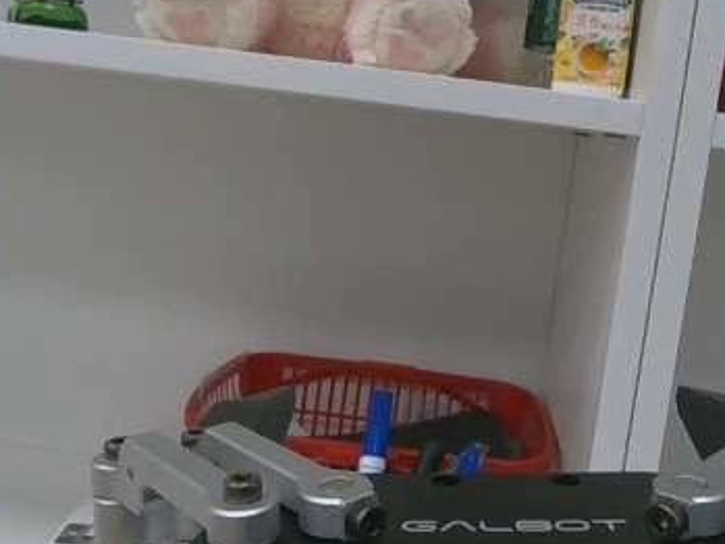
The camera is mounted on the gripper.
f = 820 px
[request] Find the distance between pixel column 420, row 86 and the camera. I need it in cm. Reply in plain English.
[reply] It's 42.4 cm away.
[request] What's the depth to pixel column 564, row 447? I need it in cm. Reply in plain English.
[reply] 54.7 cm from the camera.
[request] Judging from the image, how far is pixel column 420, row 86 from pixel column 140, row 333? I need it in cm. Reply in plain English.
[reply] Somewhere around 40.2 cm.
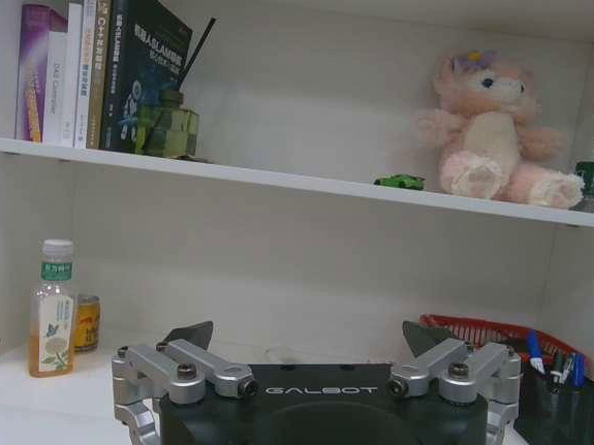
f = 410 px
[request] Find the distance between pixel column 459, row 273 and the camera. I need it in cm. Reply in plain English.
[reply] It's 82.1 cm away.
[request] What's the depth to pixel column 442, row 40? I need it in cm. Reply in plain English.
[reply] 78.6 cm from the camera.
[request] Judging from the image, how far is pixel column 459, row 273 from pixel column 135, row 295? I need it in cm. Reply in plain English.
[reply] Somewhere around 65.9 cm.
